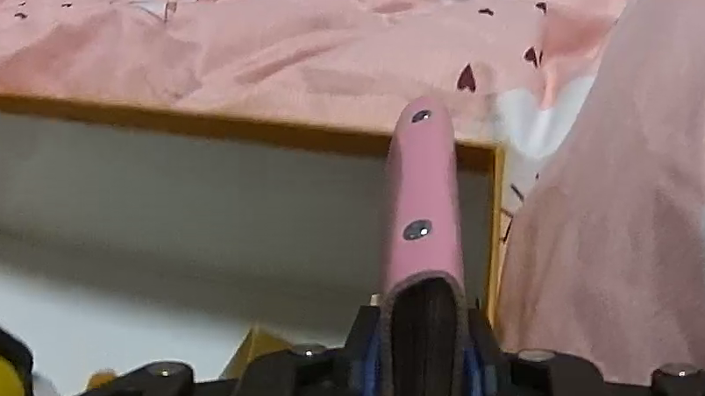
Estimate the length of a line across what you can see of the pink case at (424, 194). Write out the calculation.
Actual size: about 1.5 cm
Opposite edges: (388, 194), (458, 194)
Apparent size = 458 - 388 = 70 px
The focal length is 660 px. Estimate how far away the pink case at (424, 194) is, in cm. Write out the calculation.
Depth = focal length * actual size / apparent size = 660 * 1.5 / 70 = 14.1 cm
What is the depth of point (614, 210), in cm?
15.7
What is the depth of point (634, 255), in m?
0.142
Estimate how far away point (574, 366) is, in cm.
9.4
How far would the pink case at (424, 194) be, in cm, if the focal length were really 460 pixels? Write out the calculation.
Depth = focal length * actual size / apparent size = 460 * 1.5 / 70 = 9.9 cm
